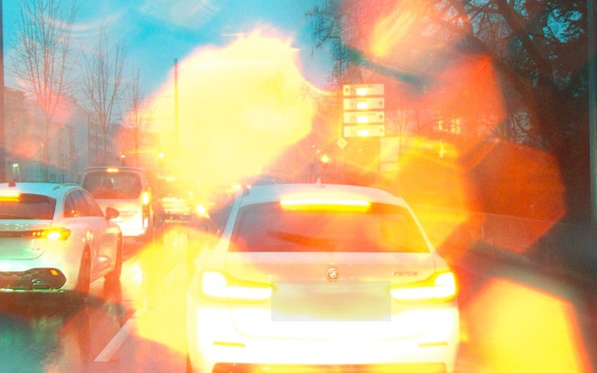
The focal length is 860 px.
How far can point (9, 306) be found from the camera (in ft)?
31.0

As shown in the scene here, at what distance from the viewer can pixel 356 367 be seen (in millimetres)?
5107

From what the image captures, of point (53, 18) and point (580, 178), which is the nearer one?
point (580, 178)

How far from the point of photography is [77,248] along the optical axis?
9821 millimetres

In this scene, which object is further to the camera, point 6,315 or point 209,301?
point 6,315

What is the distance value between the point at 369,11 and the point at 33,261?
23.0 metres

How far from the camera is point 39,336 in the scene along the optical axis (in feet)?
31.2

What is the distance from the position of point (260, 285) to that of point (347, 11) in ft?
86.6

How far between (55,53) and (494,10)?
12.3 metres

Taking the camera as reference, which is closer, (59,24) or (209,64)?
(209,64)

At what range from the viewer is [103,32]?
34883mm

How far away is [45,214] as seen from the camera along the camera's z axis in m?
9.60

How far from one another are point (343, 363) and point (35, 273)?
542 cm

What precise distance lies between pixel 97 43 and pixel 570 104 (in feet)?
77.7

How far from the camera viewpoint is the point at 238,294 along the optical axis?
516 cm

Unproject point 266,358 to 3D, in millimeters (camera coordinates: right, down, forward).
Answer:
(-189, 976, 5091)

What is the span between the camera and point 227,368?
5074mm

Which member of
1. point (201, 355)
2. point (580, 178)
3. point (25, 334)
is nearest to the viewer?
point (201, 355)

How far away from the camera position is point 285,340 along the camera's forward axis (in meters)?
5.12

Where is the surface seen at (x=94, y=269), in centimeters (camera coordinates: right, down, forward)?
(-259, 101, 1081)

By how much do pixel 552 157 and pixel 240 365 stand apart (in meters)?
13.9

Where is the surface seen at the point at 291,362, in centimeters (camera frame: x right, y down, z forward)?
(-4, 100, 510)

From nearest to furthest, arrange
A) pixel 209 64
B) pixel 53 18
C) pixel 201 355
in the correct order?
pixel 201 355 → pixel 209 64 → pixel 53 18
